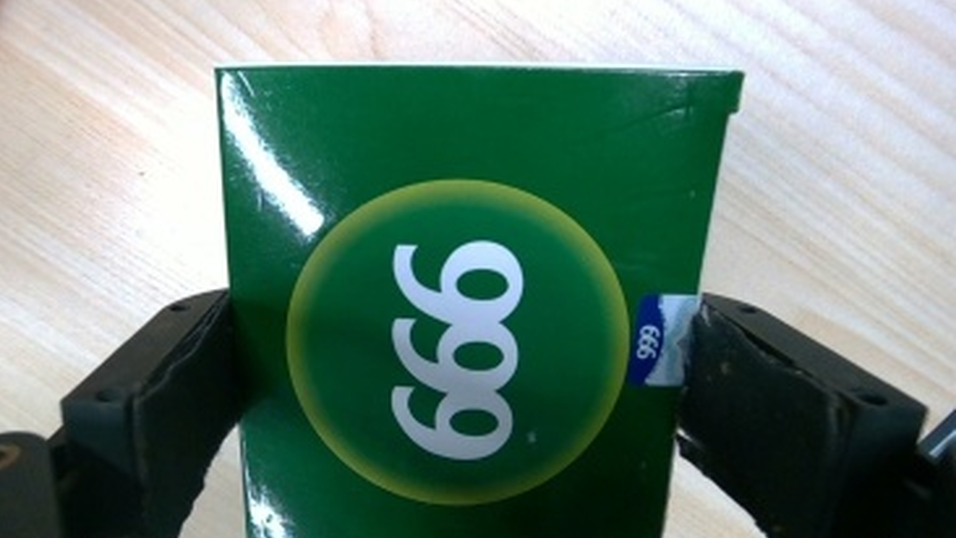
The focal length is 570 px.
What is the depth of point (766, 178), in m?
0.157
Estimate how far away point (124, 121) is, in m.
0.167
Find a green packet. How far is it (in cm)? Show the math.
Pixel: (468, 205)
Edge pixels: (233, 319), (679, 325)
Size in the image = √((679 - 233)² + (325 - 319)²) = 446 px
Real size ≈ 6.7 cm
Depth = focal length · real size / size in the image = 570 · 6.7 / 446 = 8.6 cm
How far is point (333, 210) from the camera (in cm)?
8.1
